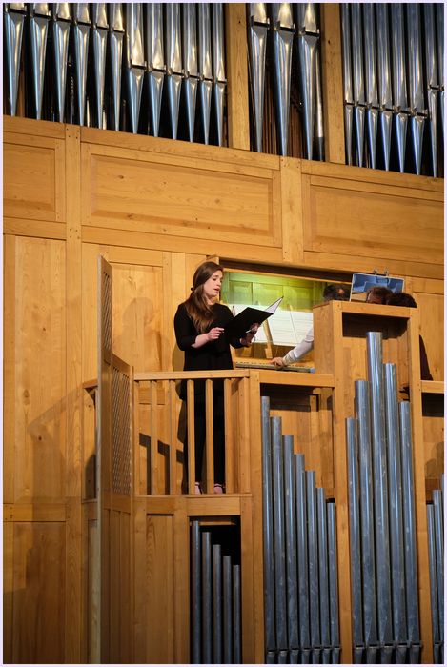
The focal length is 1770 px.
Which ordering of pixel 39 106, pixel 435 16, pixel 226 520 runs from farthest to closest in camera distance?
pixel 435 16, pixel 39 106, pixel 226 520

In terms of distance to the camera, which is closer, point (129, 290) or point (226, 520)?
point (226, 520)

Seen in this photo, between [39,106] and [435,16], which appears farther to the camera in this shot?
[435,16]

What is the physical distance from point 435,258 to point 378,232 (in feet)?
1.86

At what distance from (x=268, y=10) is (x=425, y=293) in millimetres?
2457

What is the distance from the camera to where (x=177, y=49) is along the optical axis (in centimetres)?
1260

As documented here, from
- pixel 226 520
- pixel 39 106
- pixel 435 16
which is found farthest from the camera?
pixel 435 16

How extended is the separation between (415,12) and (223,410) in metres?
4.96

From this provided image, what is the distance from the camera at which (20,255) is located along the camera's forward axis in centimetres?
1140

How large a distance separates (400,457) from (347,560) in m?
0.81

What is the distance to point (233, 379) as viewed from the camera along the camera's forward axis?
1023 centimetres

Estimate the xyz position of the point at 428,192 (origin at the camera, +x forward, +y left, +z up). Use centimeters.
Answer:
(1376, -160, 110)

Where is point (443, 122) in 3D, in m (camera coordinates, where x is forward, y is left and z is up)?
(13.88, -1.73, 1.66)

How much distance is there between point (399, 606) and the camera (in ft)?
33.9

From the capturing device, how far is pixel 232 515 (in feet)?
32.9

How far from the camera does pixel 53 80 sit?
12141 mm

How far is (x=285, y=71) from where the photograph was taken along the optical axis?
13.2m

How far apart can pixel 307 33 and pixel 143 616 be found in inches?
217

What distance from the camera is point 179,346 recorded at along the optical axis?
10.9m

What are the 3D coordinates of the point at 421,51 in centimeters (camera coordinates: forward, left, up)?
(1406, -158, 224)

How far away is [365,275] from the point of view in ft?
37.8

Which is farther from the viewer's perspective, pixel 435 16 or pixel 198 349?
pixel 435 16

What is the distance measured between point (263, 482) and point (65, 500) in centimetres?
157
